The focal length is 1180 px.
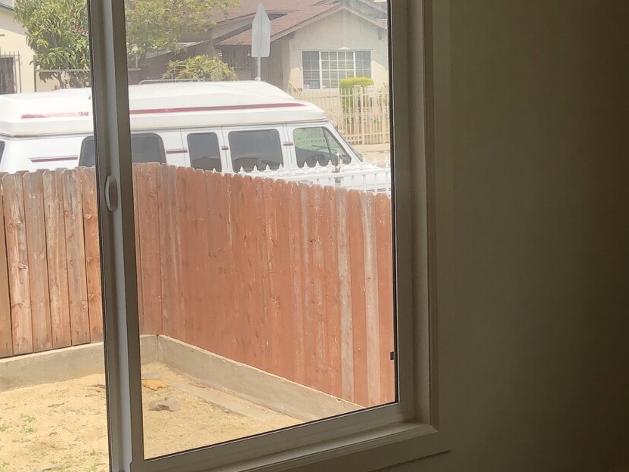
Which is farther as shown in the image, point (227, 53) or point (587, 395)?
point (587, 395)

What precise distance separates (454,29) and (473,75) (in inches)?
6.2

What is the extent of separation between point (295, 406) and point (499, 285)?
0.77 meters

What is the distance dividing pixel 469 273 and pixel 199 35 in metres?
1.11

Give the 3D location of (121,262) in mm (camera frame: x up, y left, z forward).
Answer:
(-69, 496, 3177)

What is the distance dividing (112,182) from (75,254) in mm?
207

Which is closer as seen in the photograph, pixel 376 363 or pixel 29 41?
pixel 29 41

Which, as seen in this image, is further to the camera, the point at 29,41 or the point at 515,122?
the point at 515,122

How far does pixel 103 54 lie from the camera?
123 inches

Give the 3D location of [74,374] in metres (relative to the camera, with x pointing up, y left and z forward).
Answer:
(-0.36, 0.61, 3.19)

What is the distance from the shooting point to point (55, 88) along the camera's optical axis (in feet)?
10.1

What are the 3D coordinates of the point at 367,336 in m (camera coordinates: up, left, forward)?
(-0.30, -0.16, 3.60)

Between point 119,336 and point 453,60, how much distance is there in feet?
4.15

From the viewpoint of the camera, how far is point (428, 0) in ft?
11.4

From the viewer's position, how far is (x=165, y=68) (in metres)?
3.22

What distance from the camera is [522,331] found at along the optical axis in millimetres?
3825

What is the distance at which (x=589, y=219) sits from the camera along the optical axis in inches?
154

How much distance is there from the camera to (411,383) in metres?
3.69

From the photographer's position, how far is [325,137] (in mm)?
3491

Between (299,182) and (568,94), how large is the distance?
38.9 inches

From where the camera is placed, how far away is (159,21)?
319 cm
